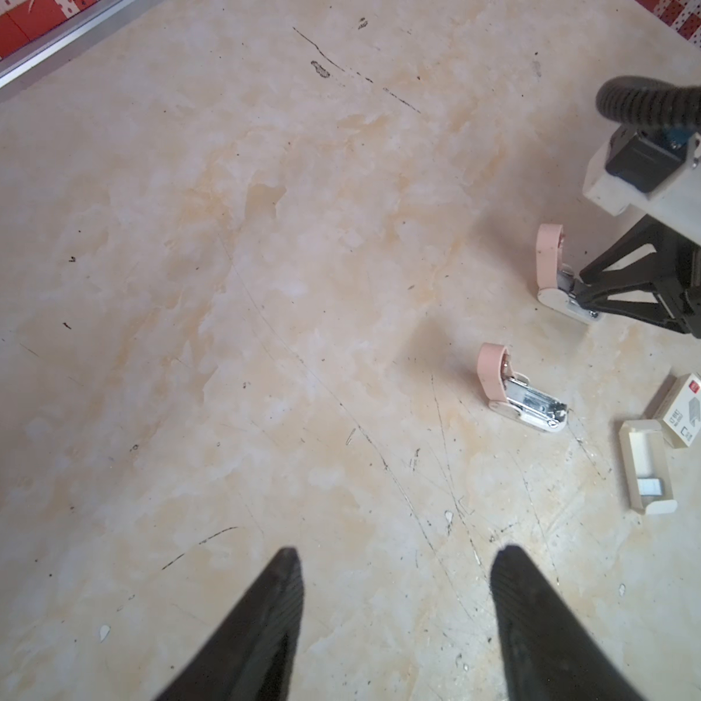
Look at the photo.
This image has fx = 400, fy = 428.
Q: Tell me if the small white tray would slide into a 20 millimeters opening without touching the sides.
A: nope
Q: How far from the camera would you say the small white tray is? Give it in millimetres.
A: 325 millimeters
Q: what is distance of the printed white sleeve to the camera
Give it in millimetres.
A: 333 millimeters
